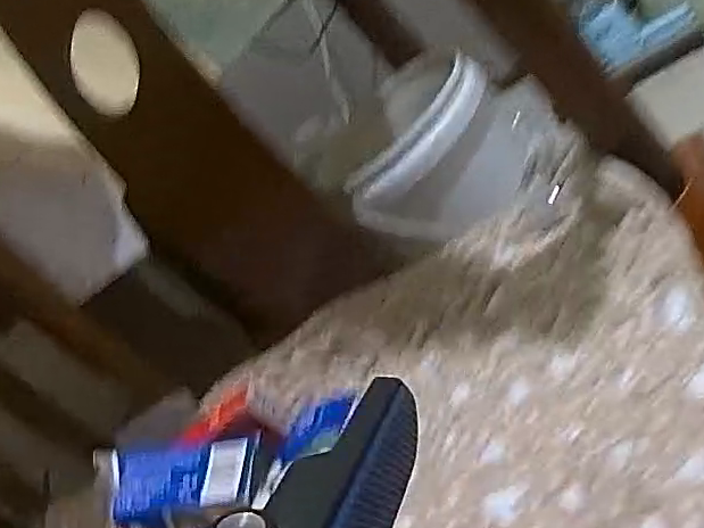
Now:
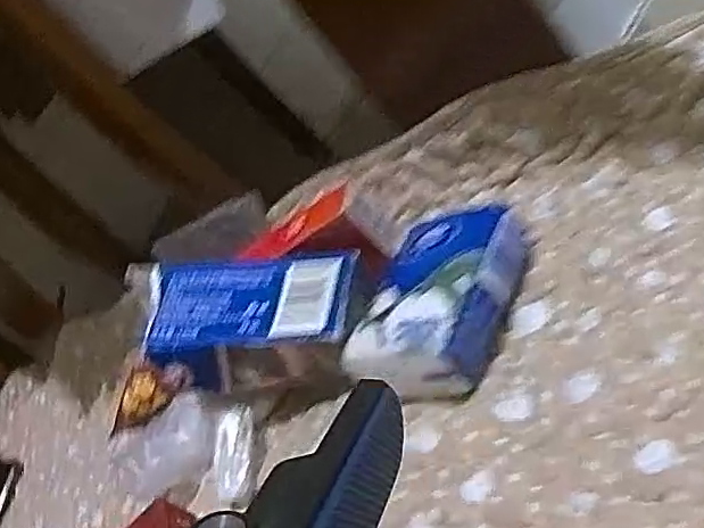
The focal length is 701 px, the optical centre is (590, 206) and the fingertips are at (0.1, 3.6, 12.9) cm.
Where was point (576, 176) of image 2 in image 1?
[411, 363]
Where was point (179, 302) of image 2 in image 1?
[133, 478]
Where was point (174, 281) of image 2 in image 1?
[129, 462]
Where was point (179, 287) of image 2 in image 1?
[132, 467]
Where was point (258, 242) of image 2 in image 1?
[190, 430]
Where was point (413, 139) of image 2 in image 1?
[294, 342]
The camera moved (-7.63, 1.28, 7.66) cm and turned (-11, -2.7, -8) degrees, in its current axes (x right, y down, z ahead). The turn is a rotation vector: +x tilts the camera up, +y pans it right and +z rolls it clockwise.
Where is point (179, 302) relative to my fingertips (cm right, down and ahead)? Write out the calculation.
Same point in image 1: (133, 478)
Lens distortion: too large to triangulate
Estimated depth: about 26.6 cm
Right of the camera: about -17.9 cm
Down from the camera: about 4.2 cm
From the fingertips = (right, down, depth) - fingertips = (-17.9, 4.2, 26.6) - (0.1, 3.6, 12.9) = (-18.0, 0.6, 13.7) cm
Would closing now pinch that exact spot? no
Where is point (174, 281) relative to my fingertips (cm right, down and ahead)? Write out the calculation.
Same point in image 1: (129, 462)
Lens distortion: too large to triangulate
Estimated depth: about 27.5 cm
Right of the camera: about -18.7 cm
Down from the camera: about 3.4 cm
From the fingertips = (right, down, depth) - fingertips = (-18.7, 3.4, 27.5) - (0.1, 3.6, 12.9) = (-18.8, -0.2, 14.6) cm
Would closing now pinch that exact spot? no
